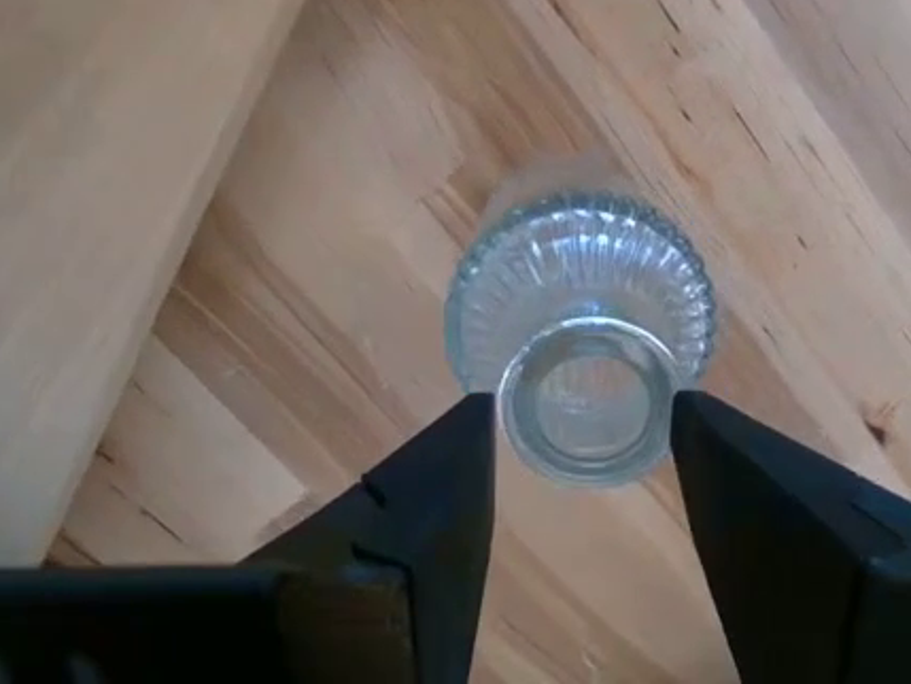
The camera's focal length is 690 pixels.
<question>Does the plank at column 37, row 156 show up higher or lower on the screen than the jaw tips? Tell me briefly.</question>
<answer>In the picture, the plank at column 37, row 156 appears higher than the jaw tips.</answer>
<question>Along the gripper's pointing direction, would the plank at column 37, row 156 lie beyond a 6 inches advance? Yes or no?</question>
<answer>No.</answer>
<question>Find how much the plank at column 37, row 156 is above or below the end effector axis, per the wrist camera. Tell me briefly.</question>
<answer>Move 1.1 inches up.</answer>
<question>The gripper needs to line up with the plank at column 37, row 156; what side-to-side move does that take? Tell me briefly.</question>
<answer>Approximately 5.6 inches to the left.</answer>
